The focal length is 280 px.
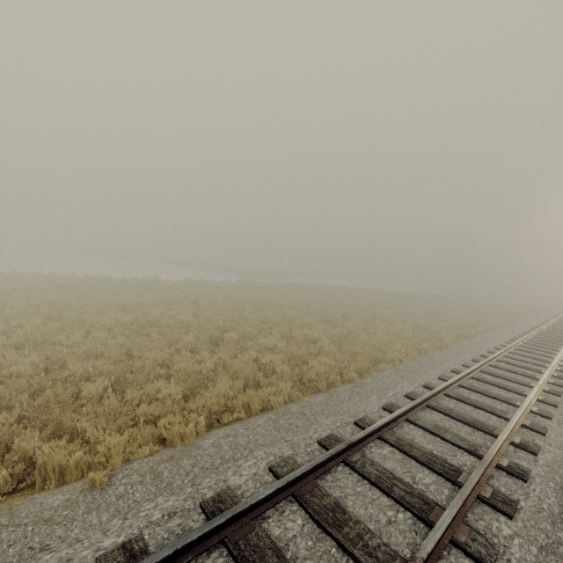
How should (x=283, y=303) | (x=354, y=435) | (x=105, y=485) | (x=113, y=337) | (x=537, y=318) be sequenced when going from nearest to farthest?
(x=105, y=485)
(x=354, y=435)
(x=113, y=337)
(x=283, y=303)
(x=537, y=318)

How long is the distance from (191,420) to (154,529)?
9.00ft

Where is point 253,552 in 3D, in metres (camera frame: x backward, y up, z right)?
(-2.94, -2.84, -0.29)

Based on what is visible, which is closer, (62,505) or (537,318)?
(62,505)

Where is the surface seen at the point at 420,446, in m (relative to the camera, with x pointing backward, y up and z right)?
(-5.02, -2.94, 2.48)

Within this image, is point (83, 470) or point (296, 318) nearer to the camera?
point (83, 470)

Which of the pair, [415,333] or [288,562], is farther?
[415,333]

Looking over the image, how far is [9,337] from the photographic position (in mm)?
9555

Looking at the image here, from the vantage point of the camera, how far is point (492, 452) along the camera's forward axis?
4762 millimetres

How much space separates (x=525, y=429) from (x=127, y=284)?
24.5 meters

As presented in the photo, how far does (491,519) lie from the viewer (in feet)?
12.2

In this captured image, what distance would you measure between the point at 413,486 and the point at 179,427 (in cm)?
387

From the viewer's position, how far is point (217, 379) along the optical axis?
25.4 ft

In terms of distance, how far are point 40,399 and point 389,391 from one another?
7777 mm

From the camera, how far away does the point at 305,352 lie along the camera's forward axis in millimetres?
10500

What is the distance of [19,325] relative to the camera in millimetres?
10094

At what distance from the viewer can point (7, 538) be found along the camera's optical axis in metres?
3.03

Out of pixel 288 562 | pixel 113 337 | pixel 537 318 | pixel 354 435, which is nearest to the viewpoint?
pixel 288 562

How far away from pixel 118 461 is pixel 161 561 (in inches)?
81.4

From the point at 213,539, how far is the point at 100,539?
46.7 inches
